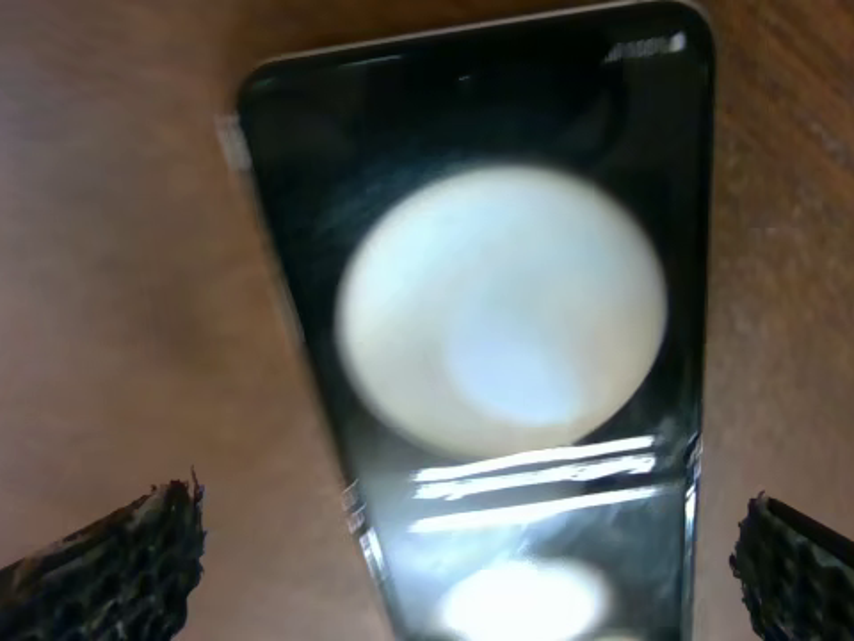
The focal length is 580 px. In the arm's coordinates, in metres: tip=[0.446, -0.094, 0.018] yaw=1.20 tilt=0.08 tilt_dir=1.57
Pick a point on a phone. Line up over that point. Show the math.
Phone: at (499, 339)
Spot straight below the gripper: (468, 446)
Offset right in the image ~ 0.006 m
Offset up in the image ~ 0.024 m
Image right, in the arm's axes = (cos(yaw), sin(yaw)) = (cos(1.20), sin(1.20)) = (0.362, 0.932)
Image up, in the arm's axes = (-sin(yaw), cos(yaw)) = (-0.932, 0.362)
Move = offset right * image right + offset up * image up = 0.006 * (0.362, 0.932) + 0.024 * (-0.932, 0.362) = (-0.020, 0.014) m
Goal = tip + move = (0.446, -0.094) + (-0.020, 0.014) = (0.426, -0.080) m
Distance to move = sqrt((-0.020)**2 + 0.014**2) = 0.024 m
Already lined up (within 0.02 m)? 0.024 >= 0.02, so no
